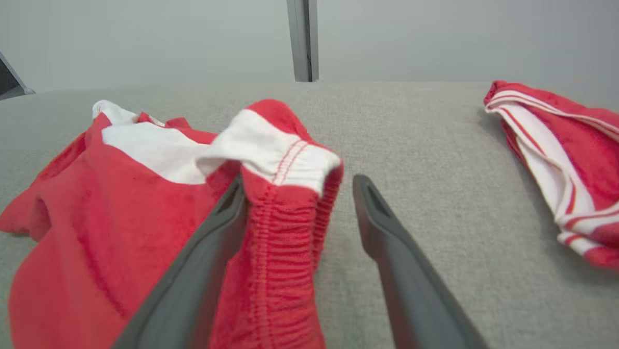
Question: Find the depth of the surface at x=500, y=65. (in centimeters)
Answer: I'd estimate 54.7 centimeters.

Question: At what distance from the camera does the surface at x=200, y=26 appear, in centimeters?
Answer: 59.6 centimeters or so.

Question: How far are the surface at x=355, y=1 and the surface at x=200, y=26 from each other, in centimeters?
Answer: 37.1 centimeters or so.

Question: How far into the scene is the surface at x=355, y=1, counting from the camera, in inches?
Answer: Approximately 20.4 inches.

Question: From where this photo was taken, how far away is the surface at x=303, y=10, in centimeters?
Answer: 55.8 centimeters from the camera.

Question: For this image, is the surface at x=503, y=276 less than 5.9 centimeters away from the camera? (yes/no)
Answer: no

